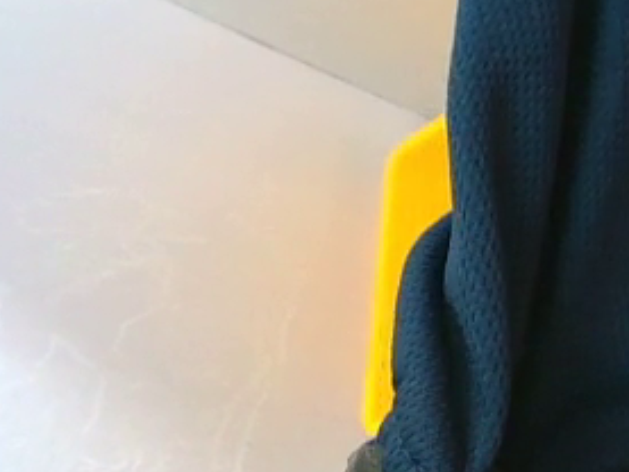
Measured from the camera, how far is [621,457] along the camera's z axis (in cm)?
15.5

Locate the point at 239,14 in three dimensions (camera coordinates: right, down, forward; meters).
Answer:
(-0.057, -0.174, 0.756)

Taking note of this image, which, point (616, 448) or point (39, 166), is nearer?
point (616, 448)

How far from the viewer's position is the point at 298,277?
739 mm

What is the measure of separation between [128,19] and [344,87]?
18.9 cm

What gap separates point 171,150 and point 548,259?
0.596 meters

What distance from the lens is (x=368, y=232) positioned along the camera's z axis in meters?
0.786

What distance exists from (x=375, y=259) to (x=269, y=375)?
0.484 ft

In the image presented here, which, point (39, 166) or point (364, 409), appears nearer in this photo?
point (39, 166)

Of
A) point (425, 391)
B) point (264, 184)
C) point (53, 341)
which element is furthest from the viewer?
point (264, 184)

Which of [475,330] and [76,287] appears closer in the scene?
[475,330]

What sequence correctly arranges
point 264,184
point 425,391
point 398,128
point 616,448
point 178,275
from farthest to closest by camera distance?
1. point 398,128
2. point 264,184
3. point 178,275
4. point 616,448
5. point 425,391

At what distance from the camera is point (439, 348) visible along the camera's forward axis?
0.122 m

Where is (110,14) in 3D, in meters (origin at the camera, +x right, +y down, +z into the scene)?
(-0.150, -0.163, 0.723)

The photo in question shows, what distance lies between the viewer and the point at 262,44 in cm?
78.3

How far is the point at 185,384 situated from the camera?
0.669 metres

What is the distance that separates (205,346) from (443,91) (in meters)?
0.307

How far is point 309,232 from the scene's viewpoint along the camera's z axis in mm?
756

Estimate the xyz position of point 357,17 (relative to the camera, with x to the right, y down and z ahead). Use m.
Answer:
(0.036, -0.169, 0.729)

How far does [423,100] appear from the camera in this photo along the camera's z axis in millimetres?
819

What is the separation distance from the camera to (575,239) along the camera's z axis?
0.472 feet

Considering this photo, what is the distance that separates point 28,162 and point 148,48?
0.136 metres

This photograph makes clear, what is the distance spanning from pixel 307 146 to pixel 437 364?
66.4 centimetres
